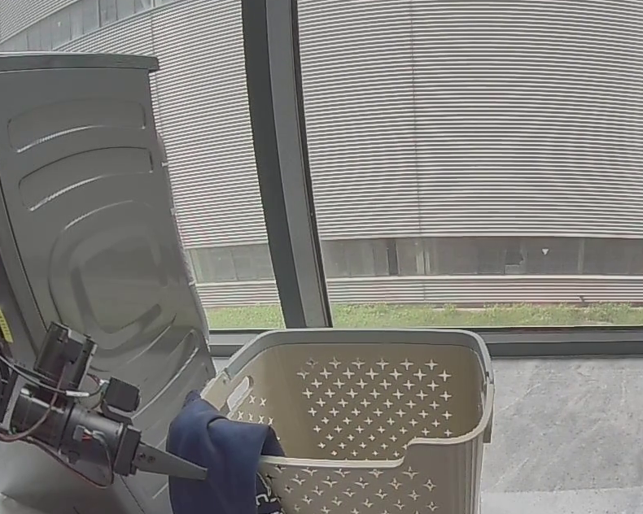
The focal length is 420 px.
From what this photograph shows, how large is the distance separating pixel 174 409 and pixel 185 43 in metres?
0.980

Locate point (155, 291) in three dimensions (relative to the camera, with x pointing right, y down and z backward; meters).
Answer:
(-0.322, 0.059, -0.842)

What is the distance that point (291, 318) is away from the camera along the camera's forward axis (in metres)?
1.203

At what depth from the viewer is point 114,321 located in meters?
0.738

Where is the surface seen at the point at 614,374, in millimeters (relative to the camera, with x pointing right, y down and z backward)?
(775, 308, -916)

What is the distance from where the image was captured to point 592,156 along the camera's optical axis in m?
0.962

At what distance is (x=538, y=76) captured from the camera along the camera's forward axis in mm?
956

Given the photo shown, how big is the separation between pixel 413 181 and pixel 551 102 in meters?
0.425

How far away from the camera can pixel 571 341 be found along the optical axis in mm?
1045

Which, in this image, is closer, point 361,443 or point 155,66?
point 361,443

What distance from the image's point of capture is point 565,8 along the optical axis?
880 mm

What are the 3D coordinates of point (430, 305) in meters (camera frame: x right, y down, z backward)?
(0.324, 0.143, -1.244)

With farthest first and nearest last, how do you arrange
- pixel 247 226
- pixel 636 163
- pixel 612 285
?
pixel 247 226, pixel 612 285, pixel 636 163

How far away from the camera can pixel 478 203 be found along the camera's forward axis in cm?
110.5

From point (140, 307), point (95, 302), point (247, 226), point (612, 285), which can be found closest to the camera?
point (95, 302)

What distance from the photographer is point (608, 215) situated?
3.243ft

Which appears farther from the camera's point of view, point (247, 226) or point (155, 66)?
point (247, 226)

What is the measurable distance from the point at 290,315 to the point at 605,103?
3.367 feet

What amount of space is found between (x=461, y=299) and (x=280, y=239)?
54.6 cm

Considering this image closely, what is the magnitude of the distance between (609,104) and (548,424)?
0.844 metres

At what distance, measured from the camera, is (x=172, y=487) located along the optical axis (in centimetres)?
48.3

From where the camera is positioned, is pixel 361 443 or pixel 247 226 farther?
pixel 247 226

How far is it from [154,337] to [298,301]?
44.3 centimetres
